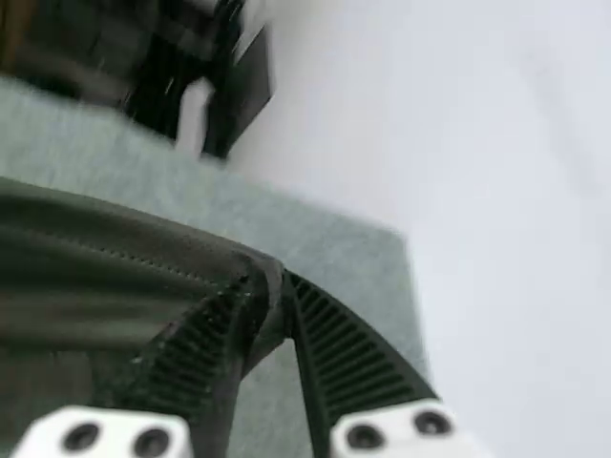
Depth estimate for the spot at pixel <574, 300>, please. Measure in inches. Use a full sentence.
The estimated depth of the spot at pixel <574, 300> from the camera is 15.7 inches.
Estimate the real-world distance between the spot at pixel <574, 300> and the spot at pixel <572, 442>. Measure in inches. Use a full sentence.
The distance from the spot at pixel <574, 300> to the spot at pixel <572, 442> is 4.9 inches.
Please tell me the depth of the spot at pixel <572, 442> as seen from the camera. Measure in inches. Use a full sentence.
Measured from the camera, the spot at pixel <572, 442> is 14.8 inches away.
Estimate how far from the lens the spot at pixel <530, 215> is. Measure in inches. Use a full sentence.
Looking through the camera, the spot at pixel <530, 215> is about 17.6 inches away.
